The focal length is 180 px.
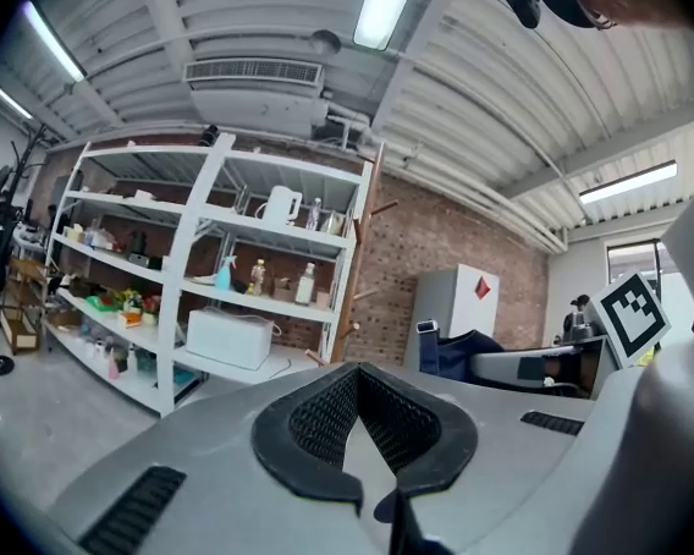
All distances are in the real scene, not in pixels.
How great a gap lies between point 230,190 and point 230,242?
50.9cm

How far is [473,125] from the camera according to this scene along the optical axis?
119.4cm

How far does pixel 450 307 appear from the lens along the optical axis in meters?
1.21

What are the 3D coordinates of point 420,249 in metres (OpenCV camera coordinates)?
(0.769, -0.285, 1.825)

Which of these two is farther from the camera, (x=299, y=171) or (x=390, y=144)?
(x=390, y=144)

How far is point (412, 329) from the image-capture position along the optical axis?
1.61m

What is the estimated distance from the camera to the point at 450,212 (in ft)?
6.36

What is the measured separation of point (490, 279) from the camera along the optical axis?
1.26 m

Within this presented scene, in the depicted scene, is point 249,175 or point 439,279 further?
point 439,279

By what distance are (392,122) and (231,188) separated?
1.66 meters

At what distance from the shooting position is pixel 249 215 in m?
1.50

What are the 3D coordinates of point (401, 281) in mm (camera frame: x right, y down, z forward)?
(532, 43, 1762)

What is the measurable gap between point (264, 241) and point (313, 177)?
631 mm

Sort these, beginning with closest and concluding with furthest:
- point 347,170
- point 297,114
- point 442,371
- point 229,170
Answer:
1. point 442,371
2. point 229,170
3. point 297,114
4. point 347,170

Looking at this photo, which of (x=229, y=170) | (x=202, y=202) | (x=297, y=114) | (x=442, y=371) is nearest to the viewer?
(x=442, y=371)

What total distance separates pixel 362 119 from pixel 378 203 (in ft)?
2.66

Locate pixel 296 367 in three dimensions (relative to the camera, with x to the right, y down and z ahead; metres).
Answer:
(-0.334, 0.591, 1.130)

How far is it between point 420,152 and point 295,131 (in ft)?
4.52

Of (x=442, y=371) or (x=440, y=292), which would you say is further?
(x=440, y=292)

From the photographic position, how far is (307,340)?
153.3 centimetres

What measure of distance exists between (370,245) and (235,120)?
1852mm

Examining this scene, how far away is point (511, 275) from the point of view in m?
2.10

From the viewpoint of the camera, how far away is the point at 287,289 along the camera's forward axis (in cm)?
112.2
